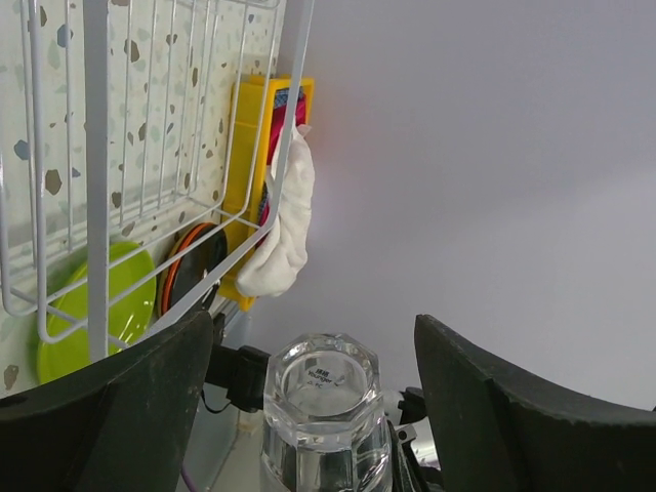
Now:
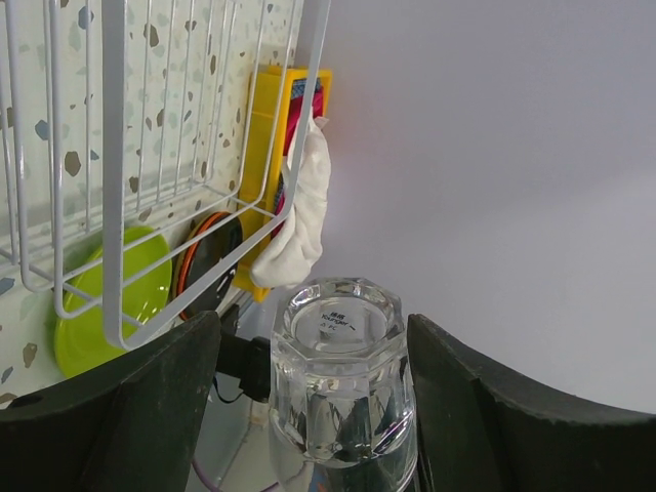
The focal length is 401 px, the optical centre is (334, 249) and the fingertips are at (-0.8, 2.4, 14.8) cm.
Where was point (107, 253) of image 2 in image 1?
[91, 271]
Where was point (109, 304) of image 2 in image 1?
[94, 325]
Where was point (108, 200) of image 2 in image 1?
[92, 216]
